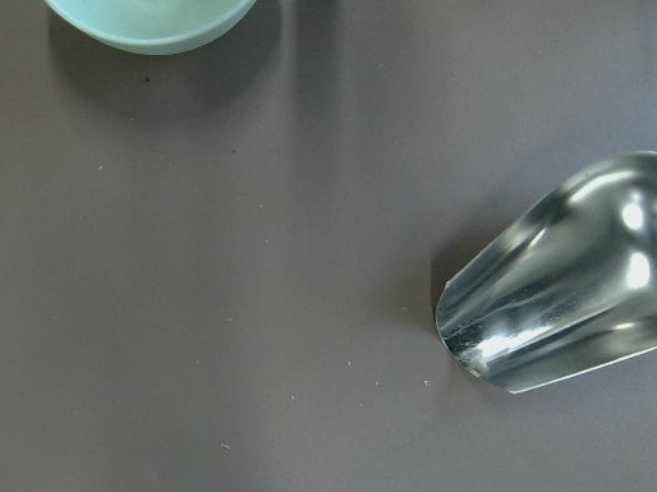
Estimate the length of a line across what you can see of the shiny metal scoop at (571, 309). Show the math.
Real size ≈ 9.2 cm
Endpoints: (536, 205), (591, 368)
Size in pixels = √((591 - 536)² + (368 - 205)²) = 172 px
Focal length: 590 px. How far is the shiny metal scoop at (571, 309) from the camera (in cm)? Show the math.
Depth = focal length · real size / size in pixels = 590 · 9.2 / 172 = 31.6 cm
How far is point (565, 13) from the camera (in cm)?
33.5
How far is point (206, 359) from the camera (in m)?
0.34
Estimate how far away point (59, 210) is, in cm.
34.4
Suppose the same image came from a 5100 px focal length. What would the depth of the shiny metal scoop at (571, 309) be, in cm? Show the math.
Depth = focal length · real size / size in pixels = 5100 · 9.2 / 172 = 272.8 cm
